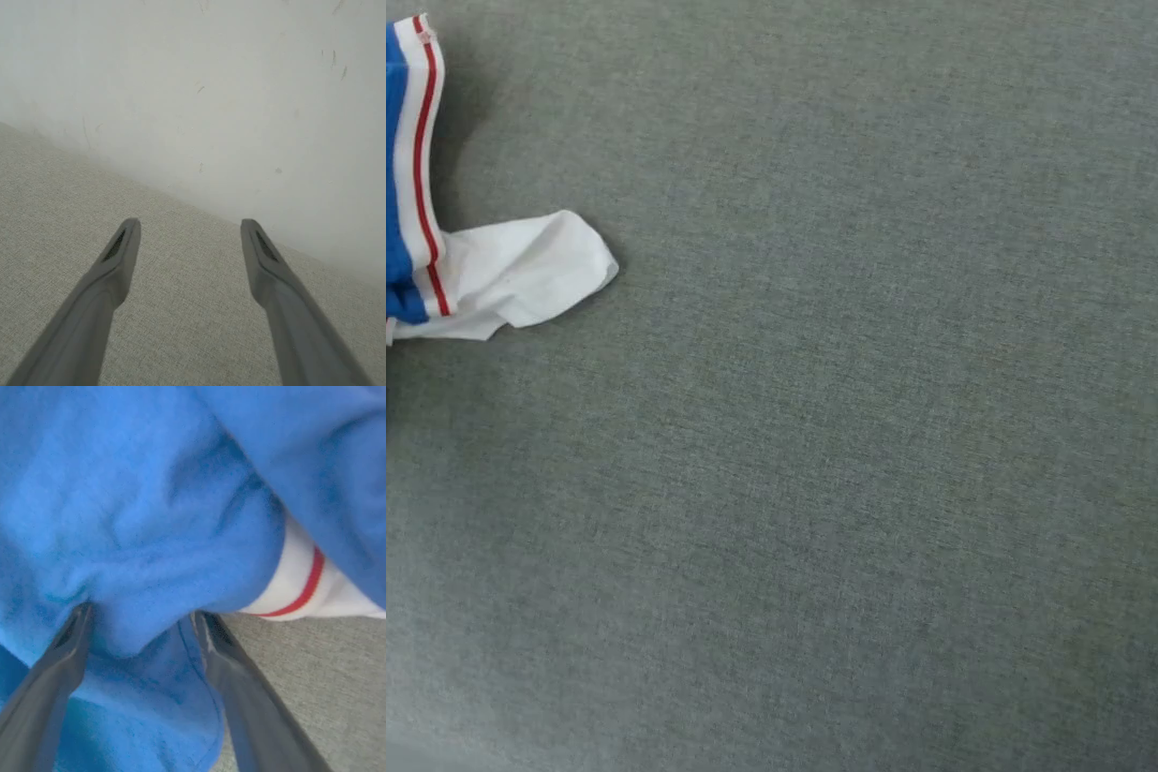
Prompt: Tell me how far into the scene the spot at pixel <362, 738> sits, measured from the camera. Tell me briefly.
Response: Approximately 12.5 cm.

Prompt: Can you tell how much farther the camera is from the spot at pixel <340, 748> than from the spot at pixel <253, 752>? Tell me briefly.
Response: Around 6.3 cm, I think.

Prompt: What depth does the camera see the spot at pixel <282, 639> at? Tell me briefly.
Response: Somewhere near 12.6 cm.

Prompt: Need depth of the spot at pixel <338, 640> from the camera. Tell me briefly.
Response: Approximately 12.5 cm.

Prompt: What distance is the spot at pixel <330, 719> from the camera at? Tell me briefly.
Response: 12.5 cm from the camera.

